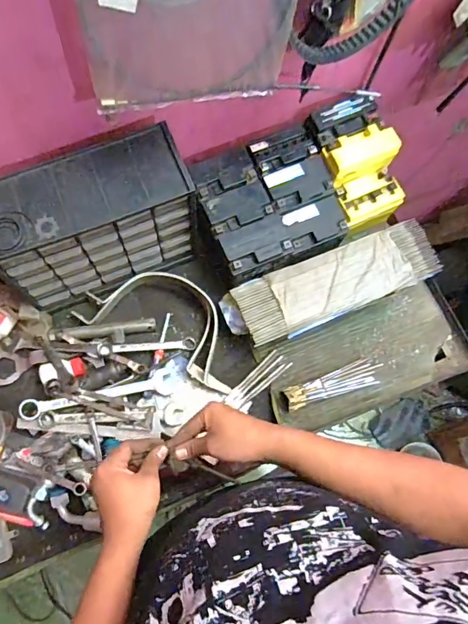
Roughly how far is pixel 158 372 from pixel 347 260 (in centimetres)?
36.6

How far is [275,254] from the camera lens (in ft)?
2.37

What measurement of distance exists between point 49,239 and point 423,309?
2.076 ft

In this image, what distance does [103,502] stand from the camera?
0.46 metres

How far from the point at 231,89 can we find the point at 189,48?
7.3 centimetres

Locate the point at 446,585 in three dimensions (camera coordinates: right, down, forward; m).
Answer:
(0.124, 0.160, 0.247)

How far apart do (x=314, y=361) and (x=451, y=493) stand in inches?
14.14

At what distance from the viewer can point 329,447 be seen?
47.5cm

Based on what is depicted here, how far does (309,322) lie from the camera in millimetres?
714

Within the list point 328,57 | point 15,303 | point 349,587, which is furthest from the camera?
point 15,303

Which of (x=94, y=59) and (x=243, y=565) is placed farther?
(x=94, y=59)

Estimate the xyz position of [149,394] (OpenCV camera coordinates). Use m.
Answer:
(-0.144, 0.140, 0.714)

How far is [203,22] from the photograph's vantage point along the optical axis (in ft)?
1.52

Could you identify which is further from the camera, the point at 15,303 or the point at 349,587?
the point at 15,303

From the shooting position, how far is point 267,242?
70.8cm

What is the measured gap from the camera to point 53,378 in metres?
0.68

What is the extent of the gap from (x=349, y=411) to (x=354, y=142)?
0.45 meters

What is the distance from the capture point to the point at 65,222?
585 millimetres

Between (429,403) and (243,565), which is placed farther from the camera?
(429,403)

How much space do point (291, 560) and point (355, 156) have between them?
640 millimetres

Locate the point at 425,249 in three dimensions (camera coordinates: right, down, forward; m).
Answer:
(0.319, -0.101, 0.768)

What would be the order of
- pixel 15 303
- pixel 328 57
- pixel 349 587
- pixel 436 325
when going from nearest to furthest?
pixel 349 587, pixel 328 57, pixel 15 303, pixel 436 325

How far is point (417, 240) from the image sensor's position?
0.77 metres
